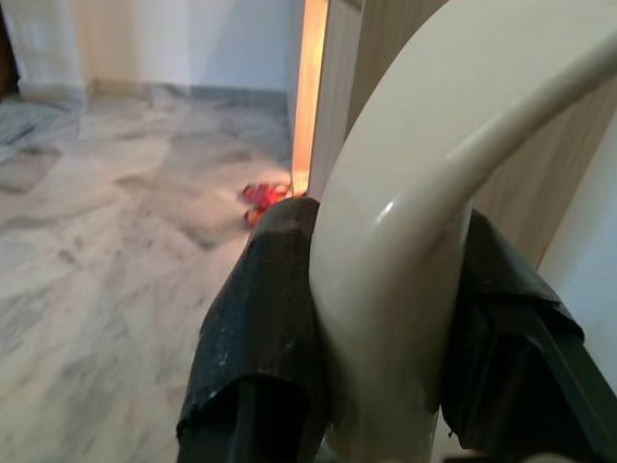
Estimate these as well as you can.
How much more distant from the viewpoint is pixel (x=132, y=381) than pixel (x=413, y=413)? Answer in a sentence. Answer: The distance from the camera to pixel (x=132, y=381) exceeds that to pixel (x=413, y=413) by 89.3cm.
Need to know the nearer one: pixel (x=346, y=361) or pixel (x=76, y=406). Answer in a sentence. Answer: In the depth comparison of pixel (x=346, y=361) and pixel (x=76, y=406), the closer one is pixel (x=346, y=361).
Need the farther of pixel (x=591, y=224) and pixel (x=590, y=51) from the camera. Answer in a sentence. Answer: Out of pixel (x=591, y=224) and pixel (x=590, y=51), the one further from the camera is pixel (x=591, y=224).
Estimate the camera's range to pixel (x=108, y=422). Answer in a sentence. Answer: The estimated depth of pixel (x=108, y=422) from the camera is 88.4cm.
